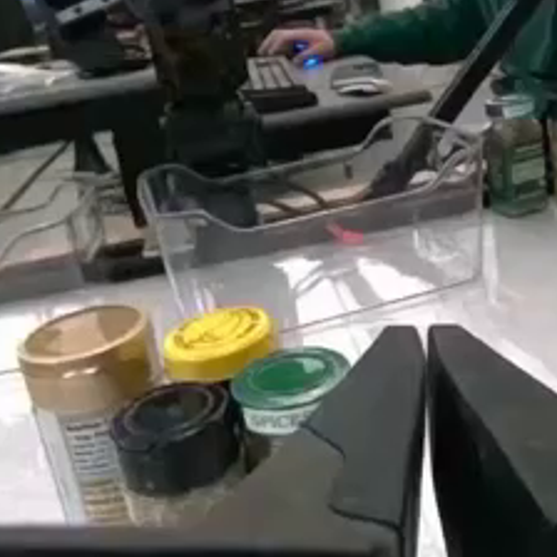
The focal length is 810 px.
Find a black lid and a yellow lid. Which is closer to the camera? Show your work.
Black lid: pixel (170, 431), depth ≈ 28.1 cm
Yellow lid: pixel (212, 341), depth ≈ 33.9 cm
Comparison: 28.1 < 33.9
Closer to the camera: black lid
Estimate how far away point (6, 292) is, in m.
0.757
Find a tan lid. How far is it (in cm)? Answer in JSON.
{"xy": [88, 359], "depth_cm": 33.4}
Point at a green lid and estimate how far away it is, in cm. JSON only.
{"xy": [289, 381], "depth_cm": 29.6}
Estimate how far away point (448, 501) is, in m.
0.088
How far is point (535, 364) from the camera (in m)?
0.503
